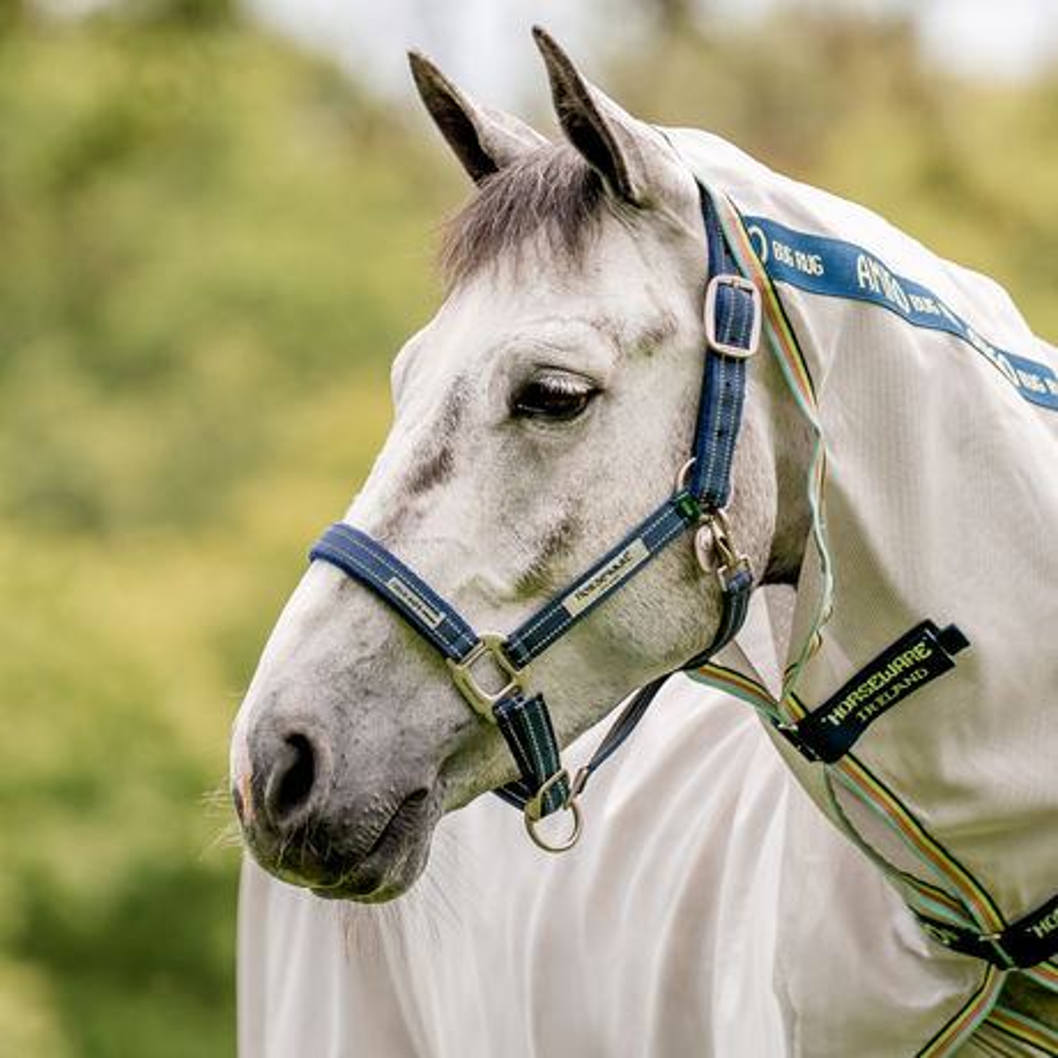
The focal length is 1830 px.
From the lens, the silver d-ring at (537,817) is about 4.2ft away.
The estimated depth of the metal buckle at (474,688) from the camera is 4.0ft.
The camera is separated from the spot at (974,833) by 4.3ft.
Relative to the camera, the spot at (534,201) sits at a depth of 4.3ft.
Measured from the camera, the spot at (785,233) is 4.3ft away.
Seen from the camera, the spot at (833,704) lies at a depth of 4.2ft.
